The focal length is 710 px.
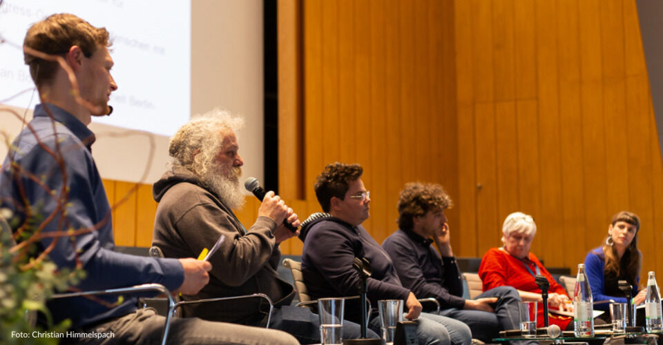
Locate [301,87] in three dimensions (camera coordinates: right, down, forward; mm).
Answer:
(-262, -739, 6191)

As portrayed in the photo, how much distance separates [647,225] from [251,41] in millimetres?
4156

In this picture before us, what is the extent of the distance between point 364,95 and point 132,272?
17.6ft

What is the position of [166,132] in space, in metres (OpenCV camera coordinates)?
(-1.08, -0.26, 4.61)

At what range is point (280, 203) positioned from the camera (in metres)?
2.39

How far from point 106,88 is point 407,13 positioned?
6.01m

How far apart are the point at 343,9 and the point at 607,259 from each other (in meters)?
3.34

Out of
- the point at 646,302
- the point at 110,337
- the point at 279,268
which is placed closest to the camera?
the point at 110,337

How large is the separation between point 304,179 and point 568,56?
3.24 m

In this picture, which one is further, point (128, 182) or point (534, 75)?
point (534, 75)

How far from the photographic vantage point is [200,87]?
5.13 meters

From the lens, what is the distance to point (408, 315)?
3.00 meters

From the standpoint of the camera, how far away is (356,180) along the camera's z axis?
11.3ft

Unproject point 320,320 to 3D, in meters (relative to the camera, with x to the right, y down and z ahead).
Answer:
(-0.03, 0.45, 2.17)

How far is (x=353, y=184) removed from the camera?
11.3ft

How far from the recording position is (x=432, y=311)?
12.5ft

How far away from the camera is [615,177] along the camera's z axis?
7.08 m

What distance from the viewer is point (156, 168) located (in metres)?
4.62

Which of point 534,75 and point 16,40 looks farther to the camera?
point 534,75

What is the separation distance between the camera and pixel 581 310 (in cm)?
304

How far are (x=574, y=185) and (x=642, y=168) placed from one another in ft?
2.18

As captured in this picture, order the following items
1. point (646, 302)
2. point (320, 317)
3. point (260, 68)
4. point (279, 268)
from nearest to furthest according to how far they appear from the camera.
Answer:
point (320, 317) → point (646, 302) → point (279, 268) → point (260, 68)

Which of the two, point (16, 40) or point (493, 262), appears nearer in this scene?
point (16, 40)
